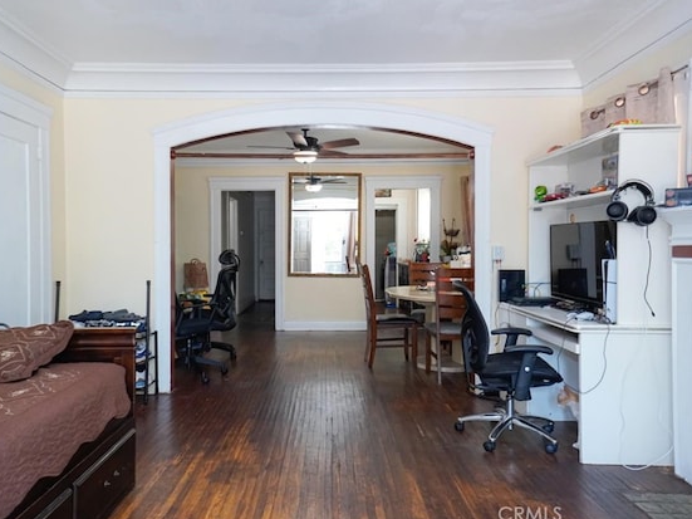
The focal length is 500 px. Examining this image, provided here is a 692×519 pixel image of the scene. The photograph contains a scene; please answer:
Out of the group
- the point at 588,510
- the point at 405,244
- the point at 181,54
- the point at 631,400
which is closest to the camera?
the point at 588,510

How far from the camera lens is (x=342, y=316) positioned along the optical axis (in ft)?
24.5

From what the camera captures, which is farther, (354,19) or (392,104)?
(392,104)

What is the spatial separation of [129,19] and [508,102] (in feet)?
9.63

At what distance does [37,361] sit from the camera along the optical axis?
2.10m

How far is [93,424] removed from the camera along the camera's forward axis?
2035 millimetres

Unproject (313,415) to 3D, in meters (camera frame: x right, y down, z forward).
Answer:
(-0.24, 1.15, 3.73)

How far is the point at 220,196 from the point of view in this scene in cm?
736

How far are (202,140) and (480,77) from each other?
238 cm

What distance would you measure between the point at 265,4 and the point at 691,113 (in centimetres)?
252

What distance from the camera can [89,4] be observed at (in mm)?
2935

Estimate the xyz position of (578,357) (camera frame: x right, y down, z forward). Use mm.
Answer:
(1475, 623, 3272)

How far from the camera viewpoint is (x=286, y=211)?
734 centimetres

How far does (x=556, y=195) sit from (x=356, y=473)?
247 cm

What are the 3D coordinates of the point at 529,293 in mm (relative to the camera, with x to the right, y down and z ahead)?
(1509, 279, 4224)

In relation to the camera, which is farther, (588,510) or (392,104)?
(392,104)

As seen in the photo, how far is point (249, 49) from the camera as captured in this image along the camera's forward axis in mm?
3667

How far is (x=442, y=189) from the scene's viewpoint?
7.32 meters

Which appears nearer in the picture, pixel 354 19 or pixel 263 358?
pixel 354 19

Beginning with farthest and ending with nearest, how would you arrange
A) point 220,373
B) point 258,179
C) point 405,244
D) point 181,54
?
1. point 405,244
2. point 258,179
3. point 220,373
4. point 181,54

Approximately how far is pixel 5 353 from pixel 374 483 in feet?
6.16

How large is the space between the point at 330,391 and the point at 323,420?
722mm

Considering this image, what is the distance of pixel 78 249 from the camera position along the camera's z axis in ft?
13.7
